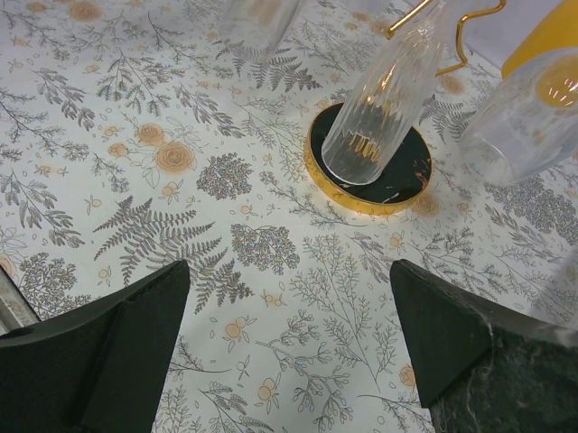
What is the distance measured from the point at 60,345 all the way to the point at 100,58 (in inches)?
18.14

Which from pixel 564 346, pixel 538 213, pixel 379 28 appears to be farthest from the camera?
pixel 379 28

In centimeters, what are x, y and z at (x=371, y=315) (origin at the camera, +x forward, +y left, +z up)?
(34.1, -7.7, -9.2)

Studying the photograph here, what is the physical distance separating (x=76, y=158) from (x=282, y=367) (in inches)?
11.39

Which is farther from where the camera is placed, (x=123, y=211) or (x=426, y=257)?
(x=426, y=257)

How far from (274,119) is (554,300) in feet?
1.260

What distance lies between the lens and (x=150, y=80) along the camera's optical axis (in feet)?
1.389

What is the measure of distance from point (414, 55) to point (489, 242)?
0.287 m

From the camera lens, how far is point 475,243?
40.6 centimetres

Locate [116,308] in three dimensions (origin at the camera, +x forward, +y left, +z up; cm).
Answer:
(9.1, 4.6, -2.3)

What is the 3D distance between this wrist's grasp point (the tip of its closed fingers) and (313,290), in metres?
0.200

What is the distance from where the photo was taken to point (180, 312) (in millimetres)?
137

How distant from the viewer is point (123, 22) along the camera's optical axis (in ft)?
1.512

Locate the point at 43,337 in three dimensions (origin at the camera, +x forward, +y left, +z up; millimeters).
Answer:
(68, 49, -23)

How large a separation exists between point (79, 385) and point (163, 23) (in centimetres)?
52.1

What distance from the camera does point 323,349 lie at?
1.042ft

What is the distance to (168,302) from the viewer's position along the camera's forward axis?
12.4 cm

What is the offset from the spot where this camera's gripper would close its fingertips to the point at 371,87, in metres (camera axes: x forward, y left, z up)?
(0.084, -0.053, 0.106)

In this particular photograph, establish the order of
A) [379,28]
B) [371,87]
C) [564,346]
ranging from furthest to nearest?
[379,28] → [371,87] → [564,346]

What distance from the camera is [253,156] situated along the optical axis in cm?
40.1

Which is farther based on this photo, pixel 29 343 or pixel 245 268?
pixel 245 268

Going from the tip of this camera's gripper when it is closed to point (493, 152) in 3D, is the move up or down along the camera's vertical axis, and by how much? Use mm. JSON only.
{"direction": "up", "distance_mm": 67}

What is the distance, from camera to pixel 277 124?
0.431 m

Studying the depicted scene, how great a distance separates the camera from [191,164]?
0.380 m

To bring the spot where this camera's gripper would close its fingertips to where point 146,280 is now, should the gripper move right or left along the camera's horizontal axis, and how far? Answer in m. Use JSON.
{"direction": "left", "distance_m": 0.047}

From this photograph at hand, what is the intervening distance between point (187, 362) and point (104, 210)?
16.4cm

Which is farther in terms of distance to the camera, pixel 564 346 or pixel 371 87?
pixel 371 87
